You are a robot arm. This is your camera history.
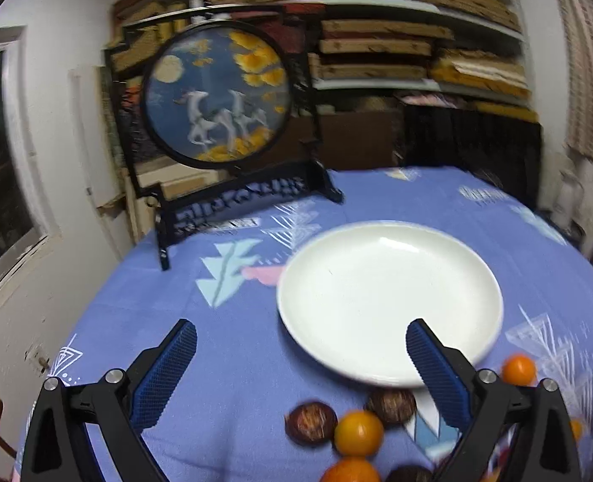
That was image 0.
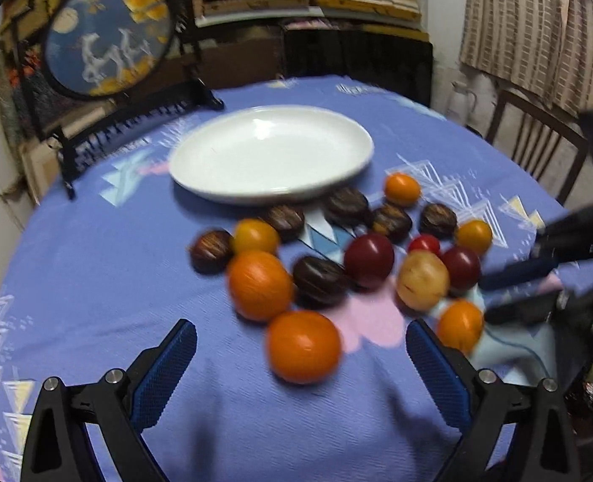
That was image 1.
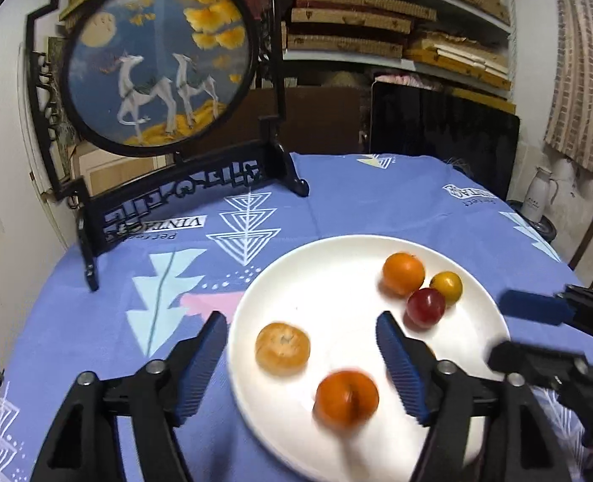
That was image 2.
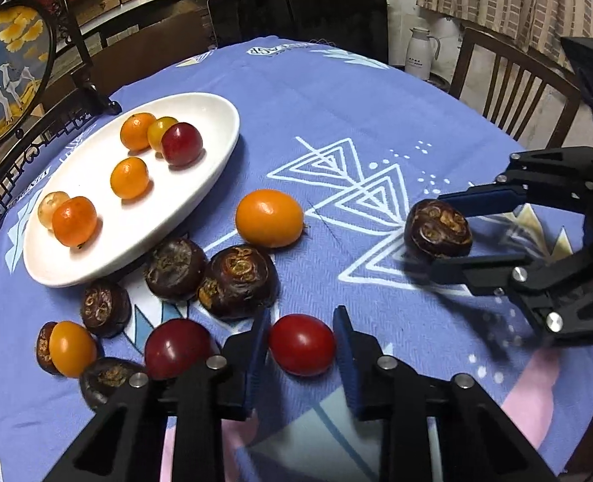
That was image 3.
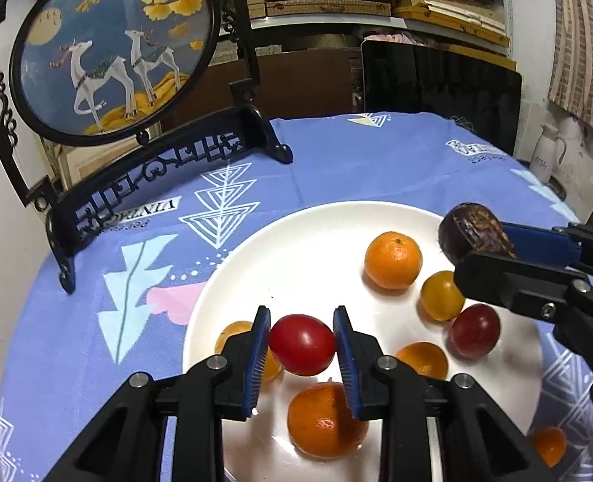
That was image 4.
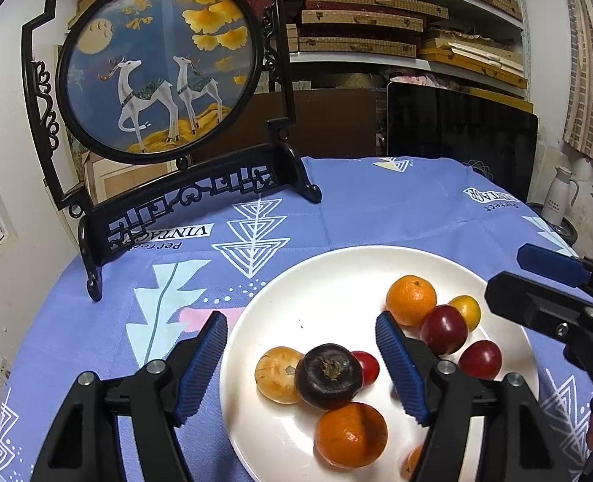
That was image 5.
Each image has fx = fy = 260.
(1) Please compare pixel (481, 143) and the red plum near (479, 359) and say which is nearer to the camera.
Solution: The red plum near (479, 359)
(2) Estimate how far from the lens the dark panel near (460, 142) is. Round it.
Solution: 0.96 metres
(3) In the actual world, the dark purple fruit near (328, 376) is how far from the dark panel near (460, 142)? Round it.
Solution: 1.24 metres
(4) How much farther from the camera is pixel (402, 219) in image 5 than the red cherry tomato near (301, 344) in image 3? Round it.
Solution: 0.26 metres
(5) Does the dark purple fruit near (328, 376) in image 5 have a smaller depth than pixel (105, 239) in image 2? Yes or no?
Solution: Yes
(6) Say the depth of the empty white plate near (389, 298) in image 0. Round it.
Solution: 0.28 metres
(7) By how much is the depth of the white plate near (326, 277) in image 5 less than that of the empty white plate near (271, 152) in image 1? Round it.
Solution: 0.08 metres
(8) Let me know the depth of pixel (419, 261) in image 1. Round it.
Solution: 0.16 metres
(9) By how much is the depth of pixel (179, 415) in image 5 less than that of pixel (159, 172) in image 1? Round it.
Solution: 0.27 metres
